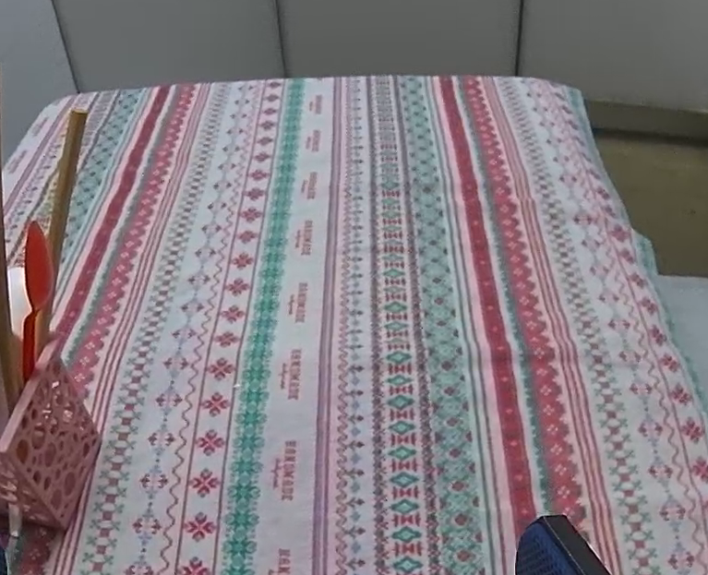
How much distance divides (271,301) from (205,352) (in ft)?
0.211

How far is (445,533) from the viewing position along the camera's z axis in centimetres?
35.8

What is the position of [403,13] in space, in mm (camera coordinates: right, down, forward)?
(90, -449, 1072)

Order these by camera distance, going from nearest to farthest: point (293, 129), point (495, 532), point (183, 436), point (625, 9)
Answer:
point (495, 532) < point (183, 436) < point (293, 129) < point (625, 9)

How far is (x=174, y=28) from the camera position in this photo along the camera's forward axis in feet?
3.517

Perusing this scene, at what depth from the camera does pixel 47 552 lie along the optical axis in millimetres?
344

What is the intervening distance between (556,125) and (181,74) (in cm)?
71.5

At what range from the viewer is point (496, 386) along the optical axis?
427mm

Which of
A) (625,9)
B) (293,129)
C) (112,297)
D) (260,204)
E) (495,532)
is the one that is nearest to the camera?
(495,532)

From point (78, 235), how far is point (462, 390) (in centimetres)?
34.0

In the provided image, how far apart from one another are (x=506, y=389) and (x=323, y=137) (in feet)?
1.050

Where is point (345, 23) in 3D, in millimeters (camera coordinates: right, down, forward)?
(-5, -435, 1083)

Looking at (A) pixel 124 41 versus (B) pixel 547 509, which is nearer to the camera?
(B) pixel 547 509

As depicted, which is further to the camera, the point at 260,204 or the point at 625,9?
the point at 625,9

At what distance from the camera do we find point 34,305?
28.9cm

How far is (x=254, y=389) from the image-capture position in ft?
1.408

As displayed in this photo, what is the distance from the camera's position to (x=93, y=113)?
69.7 centimetres

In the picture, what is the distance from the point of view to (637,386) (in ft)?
1.387

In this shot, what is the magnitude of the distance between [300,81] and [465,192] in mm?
253

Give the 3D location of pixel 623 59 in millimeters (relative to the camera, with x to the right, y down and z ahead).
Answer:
(490, -408, 1126)

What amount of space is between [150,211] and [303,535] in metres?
0.325

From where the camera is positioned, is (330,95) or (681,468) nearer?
(681,468)

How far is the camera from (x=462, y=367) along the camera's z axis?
43.7cm
